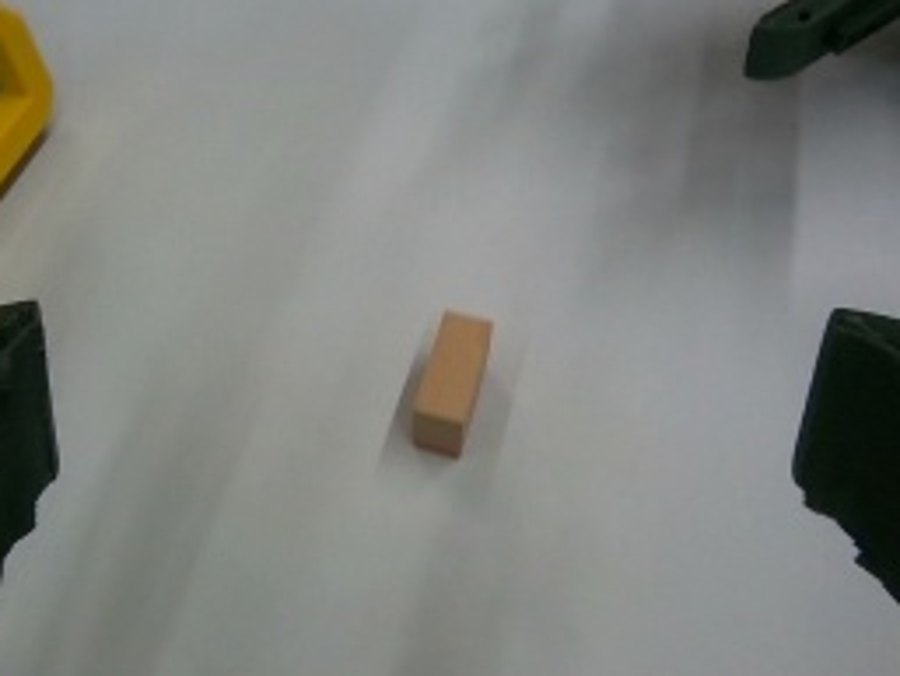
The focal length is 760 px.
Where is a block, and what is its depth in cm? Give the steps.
Position in the image: (453, 380)
Edges: (430, 445), (474, 316)
Span in pixels = sqrt((474 - 430)**2 + (445 - 316)**2) = 136 px
Real span ~ 4.0 cm
Distance = focal length * real span / span in pixels = 760 * 4.0 / 136 = 22.4 cm
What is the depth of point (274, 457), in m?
0.233
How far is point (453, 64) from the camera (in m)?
0.333
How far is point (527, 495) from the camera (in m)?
0.221
